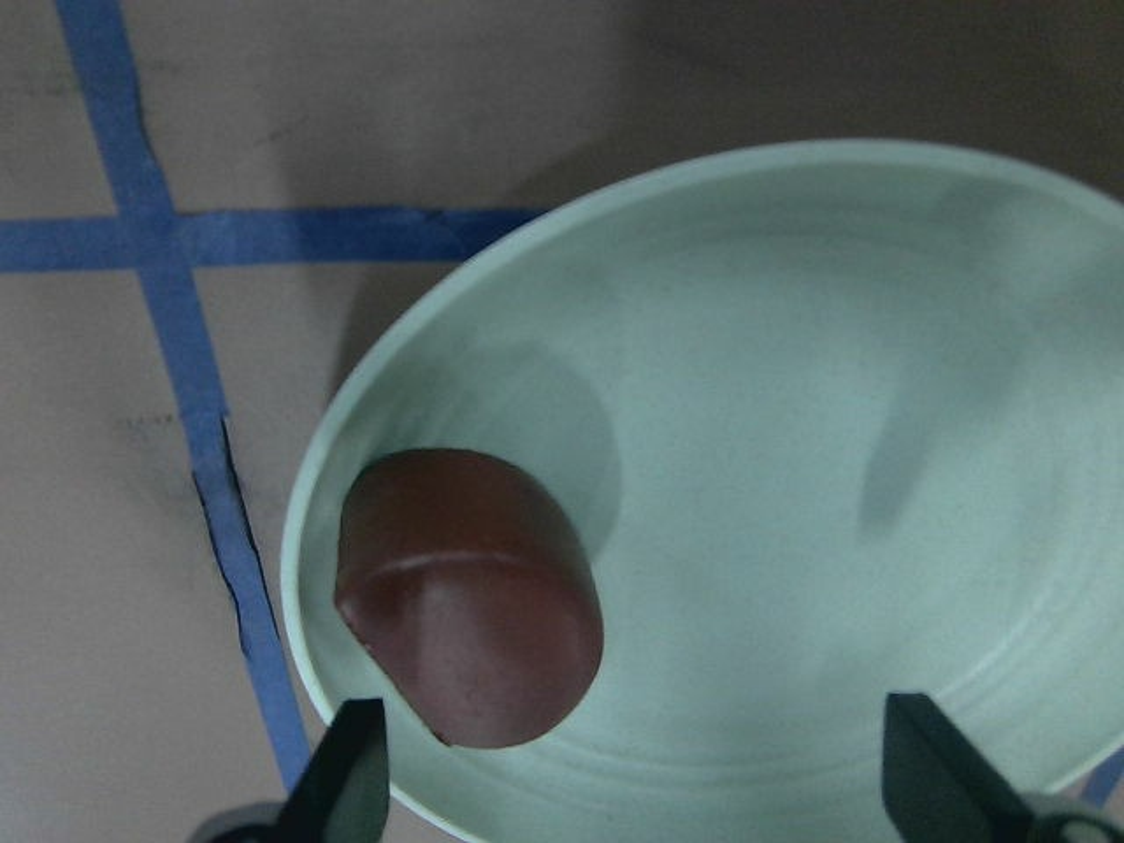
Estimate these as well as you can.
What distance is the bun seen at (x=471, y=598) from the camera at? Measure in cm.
The camera is 14.2 cm from the bun seen at (x=471, y=598).
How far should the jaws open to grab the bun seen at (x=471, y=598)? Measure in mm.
My estimate is 63 mm.
